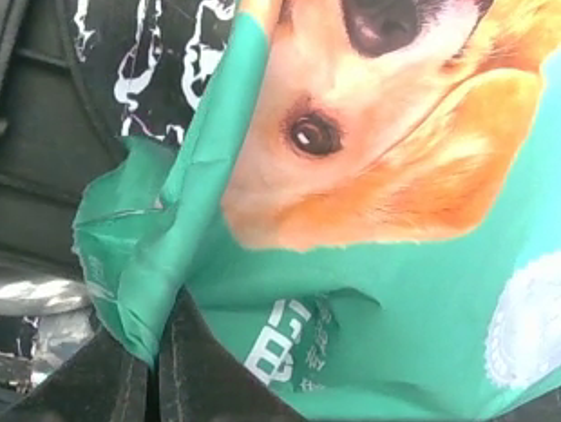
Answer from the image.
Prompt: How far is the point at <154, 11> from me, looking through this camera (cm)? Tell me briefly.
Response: The estimated depth of the point at <154, 11> from the camera is 39.0 cm.

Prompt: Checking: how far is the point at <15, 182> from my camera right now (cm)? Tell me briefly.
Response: The estimated depth of the point at <15, 182> from the camera is 19.9 cm.

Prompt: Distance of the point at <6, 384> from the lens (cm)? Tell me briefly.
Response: From the lens, the point at <6, 384> is about 44.8 cm away.

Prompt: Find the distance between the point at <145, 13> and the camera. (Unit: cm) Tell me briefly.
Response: The point at <145, 13> has a depth from the camera of 39.1 cm.

